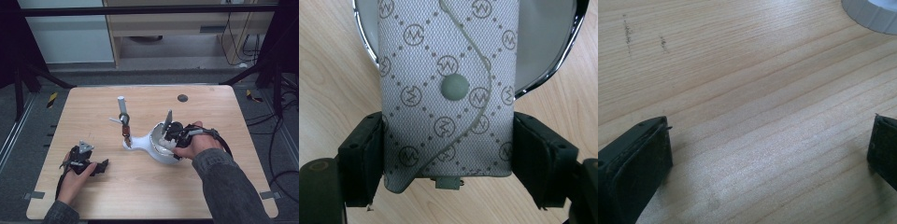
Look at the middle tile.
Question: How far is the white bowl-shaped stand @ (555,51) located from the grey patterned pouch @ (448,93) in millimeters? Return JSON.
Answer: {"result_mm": 78}

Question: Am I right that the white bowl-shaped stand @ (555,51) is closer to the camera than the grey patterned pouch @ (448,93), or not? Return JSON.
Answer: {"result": false}

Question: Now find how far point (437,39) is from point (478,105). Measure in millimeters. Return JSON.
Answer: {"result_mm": 31}

